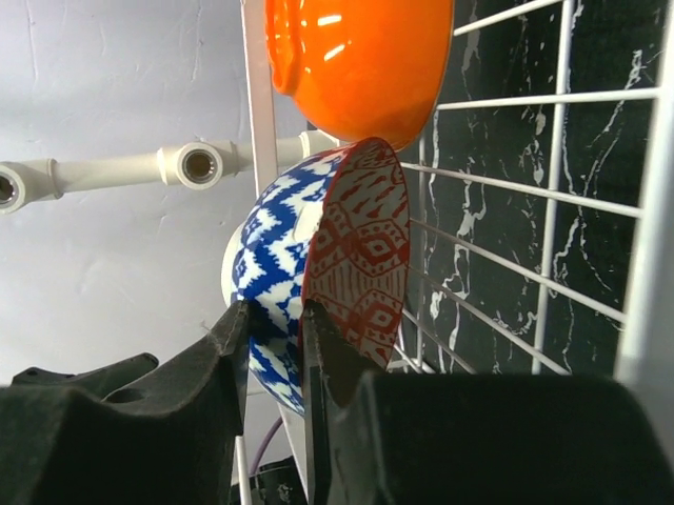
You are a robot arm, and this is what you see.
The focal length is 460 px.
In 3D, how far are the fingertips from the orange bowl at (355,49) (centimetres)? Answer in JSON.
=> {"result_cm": 10.4}
